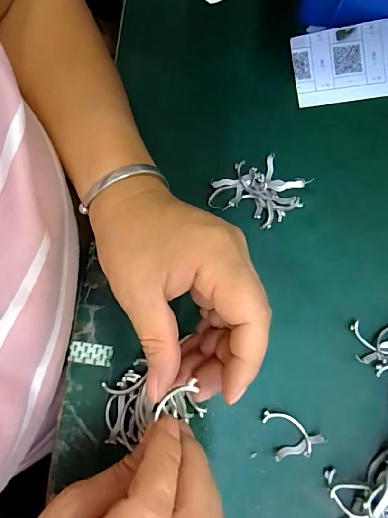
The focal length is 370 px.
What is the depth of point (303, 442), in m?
0.228
